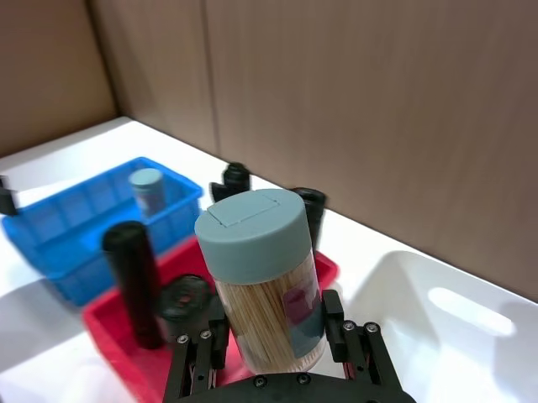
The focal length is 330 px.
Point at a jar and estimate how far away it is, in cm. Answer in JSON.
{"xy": [253, 235], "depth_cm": 11.8}
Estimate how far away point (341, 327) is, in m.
0.139
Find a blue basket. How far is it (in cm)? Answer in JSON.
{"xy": [56, 231], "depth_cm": 52.7}
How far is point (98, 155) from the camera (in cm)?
74.4
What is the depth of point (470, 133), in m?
0.395
